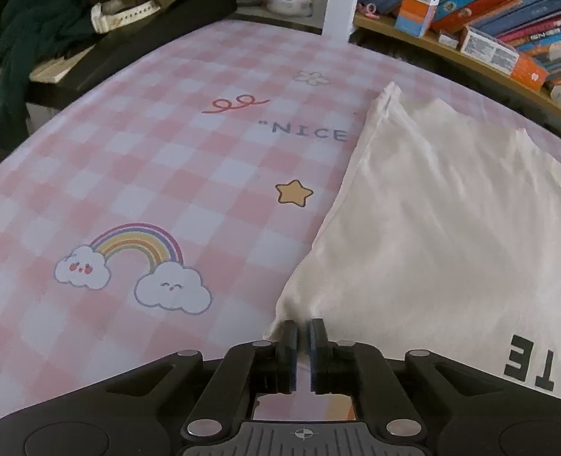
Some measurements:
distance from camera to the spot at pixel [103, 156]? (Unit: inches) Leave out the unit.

10

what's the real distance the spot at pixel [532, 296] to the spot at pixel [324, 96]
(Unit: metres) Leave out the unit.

0.27

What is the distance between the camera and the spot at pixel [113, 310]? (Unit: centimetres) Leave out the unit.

17

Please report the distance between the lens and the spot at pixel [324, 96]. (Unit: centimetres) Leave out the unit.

33

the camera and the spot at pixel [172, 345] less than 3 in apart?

Nope.

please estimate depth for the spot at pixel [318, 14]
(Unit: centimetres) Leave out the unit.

50

